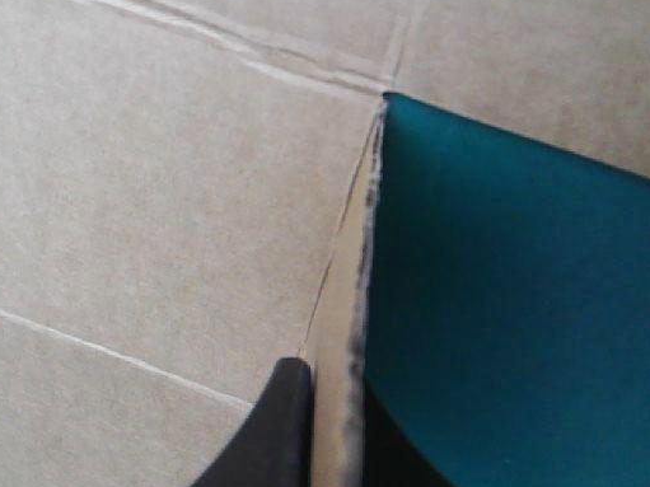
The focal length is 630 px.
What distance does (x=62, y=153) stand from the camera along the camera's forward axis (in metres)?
0.144

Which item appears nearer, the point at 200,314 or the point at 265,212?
the point at 265,212

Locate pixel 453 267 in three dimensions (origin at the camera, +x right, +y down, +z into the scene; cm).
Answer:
(2.7, 0.5, 13.5)

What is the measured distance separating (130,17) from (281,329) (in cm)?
7.8

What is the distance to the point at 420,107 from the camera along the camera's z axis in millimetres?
117

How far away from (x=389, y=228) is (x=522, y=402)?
0.056 metres

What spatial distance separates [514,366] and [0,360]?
15.0cm

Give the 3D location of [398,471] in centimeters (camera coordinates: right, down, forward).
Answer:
(0.9, 2.9, 8.1)

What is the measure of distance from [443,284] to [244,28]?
0.067 meters

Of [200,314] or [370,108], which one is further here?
[200,314]

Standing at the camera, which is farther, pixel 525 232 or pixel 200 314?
pixel 200 314

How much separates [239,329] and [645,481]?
10.5 cm

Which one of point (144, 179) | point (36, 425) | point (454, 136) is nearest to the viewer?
point (454, 136)

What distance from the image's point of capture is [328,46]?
115mm

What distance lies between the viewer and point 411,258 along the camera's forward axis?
13.7 centimetres

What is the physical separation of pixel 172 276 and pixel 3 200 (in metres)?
0.047

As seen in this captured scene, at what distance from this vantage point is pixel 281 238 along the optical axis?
140mm

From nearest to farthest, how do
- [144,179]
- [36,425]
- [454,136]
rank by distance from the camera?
[454,136]
[144,179]
[36,425]

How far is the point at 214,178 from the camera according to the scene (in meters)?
0.136

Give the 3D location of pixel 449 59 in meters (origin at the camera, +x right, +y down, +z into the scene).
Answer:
(0.022, -0.032, 0.111)

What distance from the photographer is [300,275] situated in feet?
0.473

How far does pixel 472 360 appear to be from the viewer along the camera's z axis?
14.9 cm

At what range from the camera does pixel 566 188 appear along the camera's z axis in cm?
11.9
